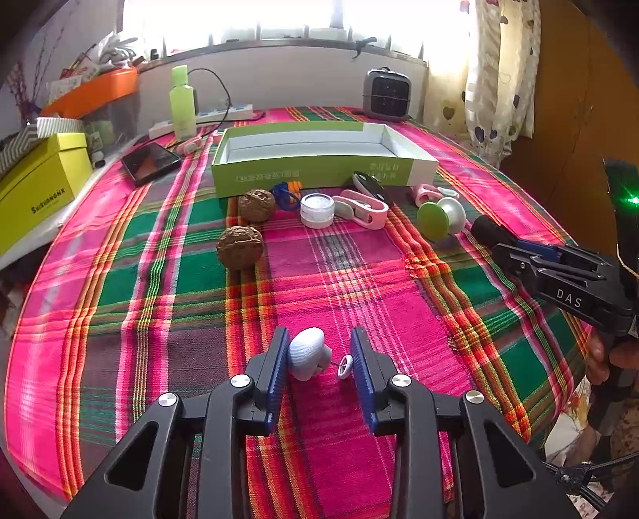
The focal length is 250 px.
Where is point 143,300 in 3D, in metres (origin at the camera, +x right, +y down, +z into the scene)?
(-0.123, 0.020, 0.139)

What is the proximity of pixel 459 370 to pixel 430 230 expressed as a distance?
116mm

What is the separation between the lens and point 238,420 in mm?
62

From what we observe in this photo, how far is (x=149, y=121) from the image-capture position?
499 millimetres

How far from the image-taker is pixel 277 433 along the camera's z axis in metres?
0.095

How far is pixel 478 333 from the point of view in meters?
0.134

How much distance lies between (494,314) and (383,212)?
0.117 meters

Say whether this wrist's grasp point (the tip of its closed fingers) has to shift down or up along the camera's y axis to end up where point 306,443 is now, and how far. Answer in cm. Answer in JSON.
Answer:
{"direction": "down", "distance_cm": 4.4}

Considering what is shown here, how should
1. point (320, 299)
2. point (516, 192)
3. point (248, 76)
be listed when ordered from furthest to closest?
point (248, 76) → point (516, 192) → point (320, 299)

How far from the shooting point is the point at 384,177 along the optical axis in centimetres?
24.1

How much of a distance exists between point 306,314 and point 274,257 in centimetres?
5.1

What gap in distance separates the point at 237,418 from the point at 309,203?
0.161 m

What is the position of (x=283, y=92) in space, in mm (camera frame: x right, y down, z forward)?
(-107, -535, 586)

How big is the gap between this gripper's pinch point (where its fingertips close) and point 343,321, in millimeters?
18

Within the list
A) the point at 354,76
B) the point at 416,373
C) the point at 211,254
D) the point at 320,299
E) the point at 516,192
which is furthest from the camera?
the point at 354,76

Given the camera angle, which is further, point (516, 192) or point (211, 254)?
point (516, 192)

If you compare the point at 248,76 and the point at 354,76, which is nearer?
the point at 248,76

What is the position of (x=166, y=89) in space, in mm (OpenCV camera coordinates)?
(-439, -524, 456)

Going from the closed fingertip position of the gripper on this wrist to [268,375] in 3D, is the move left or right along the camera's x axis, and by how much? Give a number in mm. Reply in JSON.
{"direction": "left", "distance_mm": 18}

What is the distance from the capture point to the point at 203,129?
420 millimetres

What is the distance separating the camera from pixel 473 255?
7.33 inches

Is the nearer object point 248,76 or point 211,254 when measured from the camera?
point 211,254

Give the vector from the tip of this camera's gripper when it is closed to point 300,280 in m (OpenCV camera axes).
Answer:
(-0.012, -0.029, 0.028)

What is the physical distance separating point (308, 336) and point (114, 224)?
248 mm

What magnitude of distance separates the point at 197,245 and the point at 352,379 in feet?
0.490

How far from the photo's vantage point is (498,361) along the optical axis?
11.9 cm

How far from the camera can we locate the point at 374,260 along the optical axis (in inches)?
6.85
